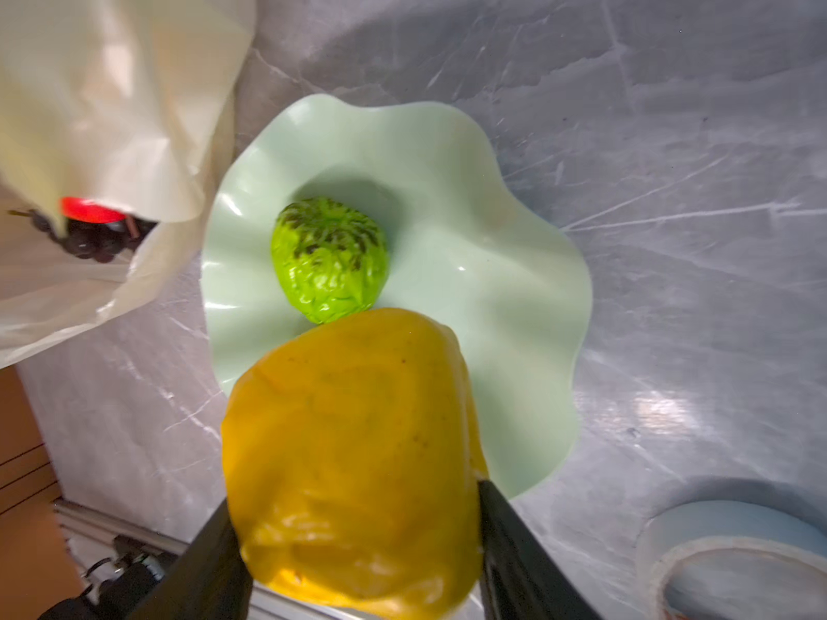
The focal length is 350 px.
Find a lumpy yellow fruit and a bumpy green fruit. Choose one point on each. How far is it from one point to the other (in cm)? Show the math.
Lumpy yellow fruit: pixel (355, 461), depth ≈ 7.3 cm
Bumpy green fruit: pixel (327, 242), depth ≈ 18.2 cm
Gap in the image plane ≈ 6.3 cm
Depth gap = 18.2 - 7.3 = 10.9 cm
Total distance = √(gap in the image plane² + depth gap²) = √(6.3² + 10.9²) = 12.6 cm
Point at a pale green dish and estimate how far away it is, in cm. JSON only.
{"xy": [489, 269], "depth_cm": 19.5}
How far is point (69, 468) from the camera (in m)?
0.574
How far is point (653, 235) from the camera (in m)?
0.173
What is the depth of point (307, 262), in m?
0.182
